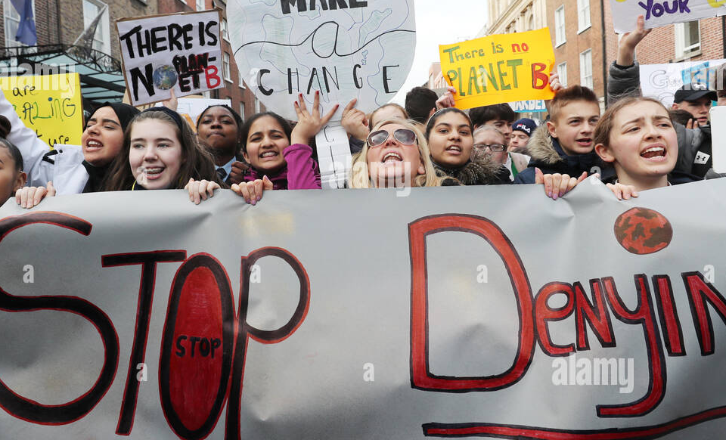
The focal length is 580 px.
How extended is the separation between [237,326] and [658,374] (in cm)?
132

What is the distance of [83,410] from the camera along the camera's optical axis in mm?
1877

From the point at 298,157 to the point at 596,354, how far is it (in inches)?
55.6

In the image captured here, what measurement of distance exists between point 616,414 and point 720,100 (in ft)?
7.66

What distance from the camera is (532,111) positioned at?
8340 mm

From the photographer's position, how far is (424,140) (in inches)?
104

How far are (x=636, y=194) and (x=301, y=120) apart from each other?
137 cm

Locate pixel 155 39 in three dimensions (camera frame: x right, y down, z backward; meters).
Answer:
(-1.37, -1.19, -3.85)

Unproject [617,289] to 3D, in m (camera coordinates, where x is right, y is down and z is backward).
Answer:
(0.81, 0.22, -1.84)

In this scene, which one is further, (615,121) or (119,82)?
(119,82)

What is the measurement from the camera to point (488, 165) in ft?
9.72

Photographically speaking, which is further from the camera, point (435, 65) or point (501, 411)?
point (435, 65)

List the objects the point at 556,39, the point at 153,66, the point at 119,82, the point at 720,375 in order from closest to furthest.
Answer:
the point at 720,375
the point at 153,66
the point at 119,82
the point at 556,39

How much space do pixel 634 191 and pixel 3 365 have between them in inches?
85.7

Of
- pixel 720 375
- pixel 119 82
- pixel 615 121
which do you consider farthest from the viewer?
pixel 119 82

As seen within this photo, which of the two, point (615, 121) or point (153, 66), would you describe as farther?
point (153, 66)

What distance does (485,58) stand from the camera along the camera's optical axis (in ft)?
18.1

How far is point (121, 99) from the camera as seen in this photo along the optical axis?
16.1 meters

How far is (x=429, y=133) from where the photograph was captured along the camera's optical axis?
3.09 metres

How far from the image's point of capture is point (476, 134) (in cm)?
447

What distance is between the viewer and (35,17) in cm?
1365

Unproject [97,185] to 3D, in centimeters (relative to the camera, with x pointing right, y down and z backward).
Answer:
(-135, -18, -297)

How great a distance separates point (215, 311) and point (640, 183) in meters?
1.64
